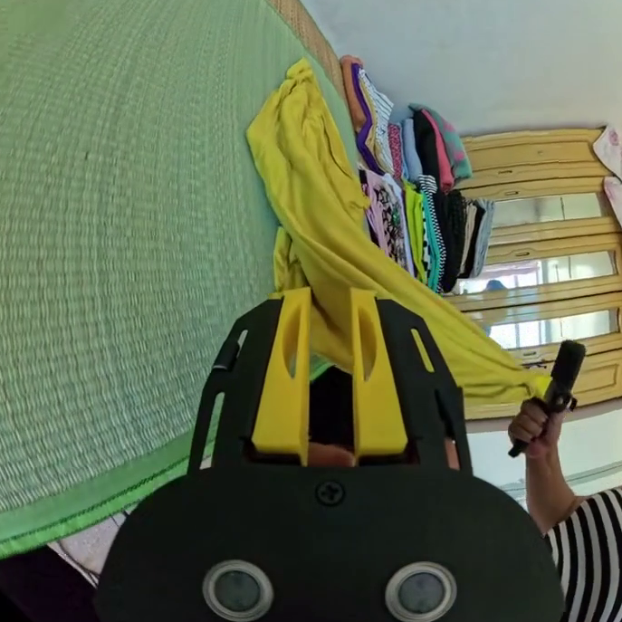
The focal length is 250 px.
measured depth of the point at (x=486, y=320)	1813mm
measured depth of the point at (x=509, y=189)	1504mm
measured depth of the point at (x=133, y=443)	185mm
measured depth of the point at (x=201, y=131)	285mm
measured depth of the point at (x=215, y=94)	301mm
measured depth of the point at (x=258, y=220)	390mm
